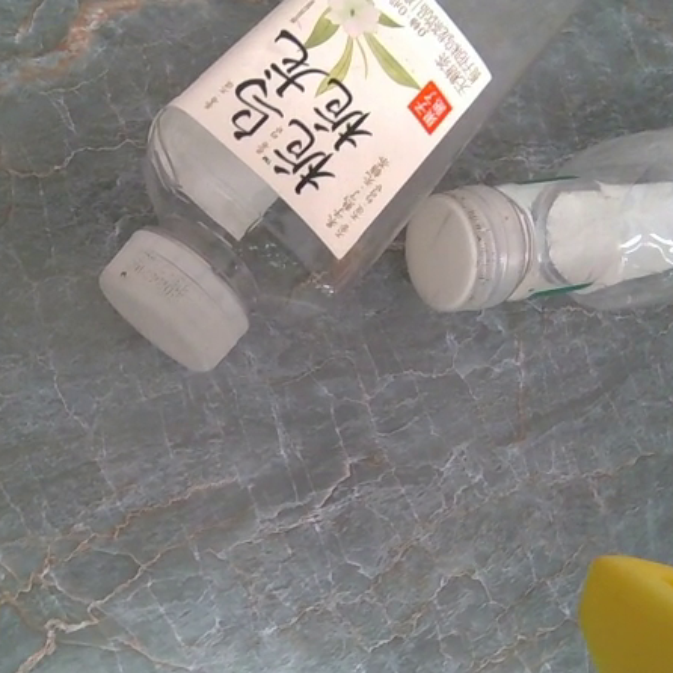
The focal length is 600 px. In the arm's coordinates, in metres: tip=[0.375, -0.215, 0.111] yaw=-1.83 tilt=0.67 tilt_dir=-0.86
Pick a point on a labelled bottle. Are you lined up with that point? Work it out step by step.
Labelled bottle: at (290, 165)
Going straight down, the gripper lands at: (158, 502)
Offset right in the picture ~ 0.023 m
Offset up in the picture ~ 0.090 m
Picture right, in the arm's axes = (cos(yaw), sin(yaw)) = (cos(-1.83), sin(-1.83)) = (-0.256, -0.967)
Picture up, in the arm's axes = (-sin(yaw), cos(yaw)) = (0.967, -0.256)
Move = offset right * picture right + offset up * picture up = 0.023 * (-0.256, -0.967) + 0.090 * (0.967, -0.256) = (0.081, -0.045) m
New position = tip + move = (0.375, -0.215) + (0.081, -0.045) = (0.456, -0.260) m
Distance to move = sqrt(0.081**2 + (-0.045)**2) = 0.093 m
Lined up (within 0.02 m)? 0.093 >= 0.02, so no
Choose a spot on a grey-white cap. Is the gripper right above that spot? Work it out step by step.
Grey-white cap: at (159, 282)
Going straight down, the gripper lands at: (158, 502)
Offset right in the picture ~ -0.008 m
Offset up in the picture ~ 0.059 m
Picture right, in the arm's axes = (cos(yaw), sin(yaw)) = (cos(-1.83), sin(-1.83)) = (-0.256, -0.967)
Picture up, in the arm's axes = (-sin(yaw), cos(yaw)) = (0.967, -0.256)
Move = offset right * picture right + offset up * picture up = -0.008 * (-0.256, -0.967) + 0.059 * (0.967, -0.256) = (0.059, -0.007) m
New position = tip + move = (0.375, -0.215) + (0.059, -0.007) = (0.434, -0.222) m
Distance to move = sqrt(0.059**2 + (-0.007)**2) = 0.059 m
Lined up (within 0.02 m)? 0.059 >= 0.02, so no
